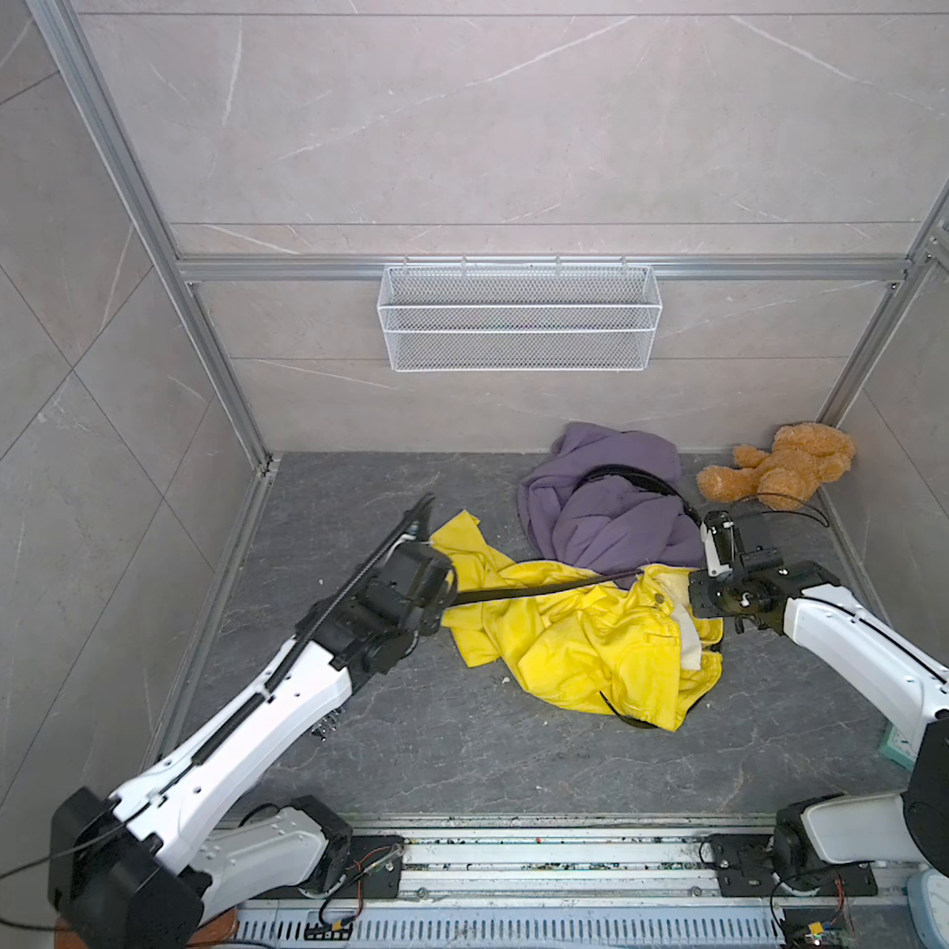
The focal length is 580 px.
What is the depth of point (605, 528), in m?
0.985
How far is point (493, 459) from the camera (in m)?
1.229
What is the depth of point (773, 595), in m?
0.612
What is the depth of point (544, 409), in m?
1.179
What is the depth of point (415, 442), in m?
1.253
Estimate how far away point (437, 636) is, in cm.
96.3
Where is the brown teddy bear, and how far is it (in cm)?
(802, 459), 110.9 cm
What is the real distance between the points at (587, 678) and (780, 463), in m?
0.578
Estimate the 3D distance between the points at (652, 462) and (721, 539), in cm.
50.8
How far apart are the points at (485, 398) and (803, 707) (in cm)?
77.5
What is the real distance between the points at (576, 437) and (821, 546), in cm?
51.1
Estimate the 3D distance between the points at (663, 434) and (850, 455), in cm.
36.0
